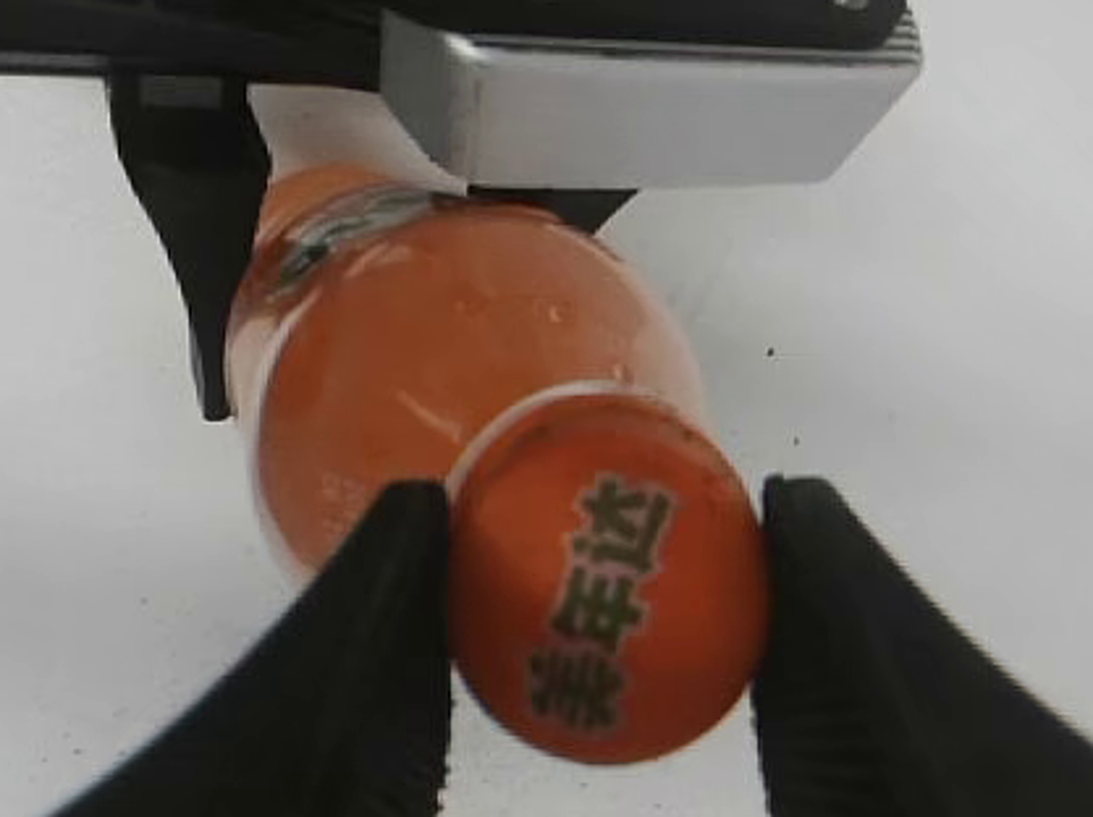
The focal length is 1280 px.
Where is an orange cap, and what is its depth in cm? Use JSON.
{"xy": [606, 611], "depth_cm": 11.0}
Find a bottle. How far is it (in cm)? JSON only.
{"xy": [420, 336], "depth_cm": 14.8}
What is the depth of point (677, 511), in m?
0.11
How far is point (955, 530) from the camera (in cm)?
41.8
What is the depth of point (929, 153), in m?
0.40
